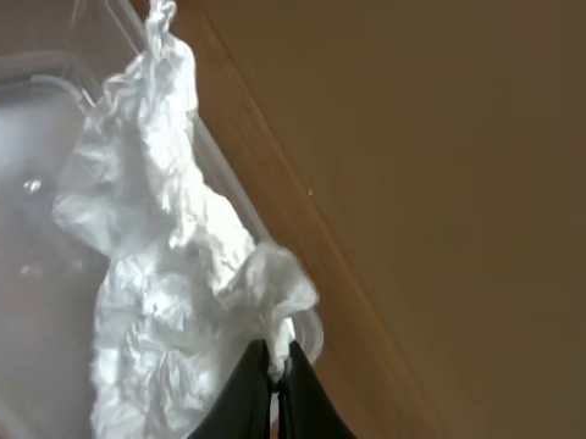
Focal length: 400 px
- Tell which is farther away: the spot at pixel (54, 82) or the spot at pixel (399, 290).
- the spot at pixel (399, 290)
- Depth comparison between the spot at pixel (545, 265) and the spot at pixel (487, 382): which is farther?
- the spot at pixel (487, 382)
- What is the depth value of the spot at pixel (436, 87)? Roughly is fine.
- 0.34 meters
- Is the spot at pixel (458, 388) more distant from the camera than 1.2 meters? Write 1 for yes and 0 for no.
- 0
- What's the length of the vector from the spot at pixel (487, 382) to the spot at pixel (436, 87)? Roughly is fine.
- 0.34 meters
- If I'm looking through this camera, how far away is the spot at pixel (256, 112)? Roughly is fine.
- 0.46 meters
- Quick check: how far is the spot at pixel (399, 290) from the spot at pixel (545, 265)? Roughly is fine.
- 0.16 meters
